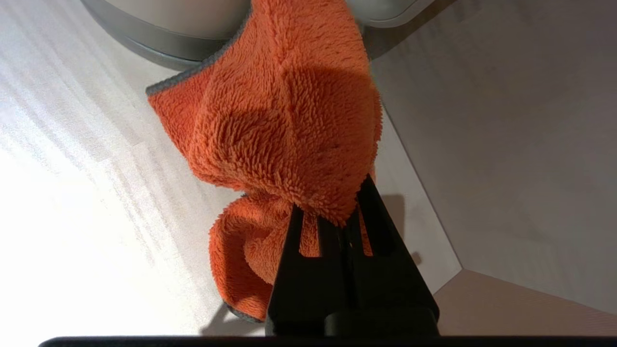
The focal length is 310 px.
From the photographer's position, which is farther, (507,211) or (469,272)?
(469,272)

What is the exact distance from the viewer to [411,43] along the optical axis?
176 millimetres

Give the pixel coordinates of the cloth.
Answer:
(284,121)

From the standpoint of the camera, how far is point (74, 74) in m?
0.18

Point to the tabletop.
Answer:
(73, 217)

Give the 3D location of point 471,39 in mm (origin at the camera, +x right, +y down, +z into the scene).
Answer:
(77, -64, 145)

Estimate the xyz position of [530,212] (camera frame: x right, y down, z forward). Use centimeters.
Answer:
(12.5, 2.1, 17.4)

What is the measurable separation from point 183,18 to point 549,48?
153 mm

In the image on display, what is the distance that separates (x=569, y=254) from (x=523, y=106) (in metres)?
0.09

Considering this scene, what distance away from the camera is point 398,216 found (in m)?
0.25

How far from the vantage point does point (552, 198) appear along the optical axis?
157mm

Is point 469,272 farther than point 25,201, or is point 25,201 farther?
point 469,272

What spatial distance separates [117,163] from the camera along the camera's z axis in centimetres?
18.7

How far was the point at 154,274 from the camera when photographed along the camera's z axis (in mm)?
191

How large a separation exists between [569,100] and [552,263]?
106 millimetres

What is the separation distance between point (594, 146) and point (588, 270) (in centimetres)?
7.8

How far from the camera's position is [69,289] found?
0.18 m

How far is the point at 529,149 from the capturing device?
0.15 m

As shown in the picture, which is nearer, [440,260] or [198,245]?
[198,245]
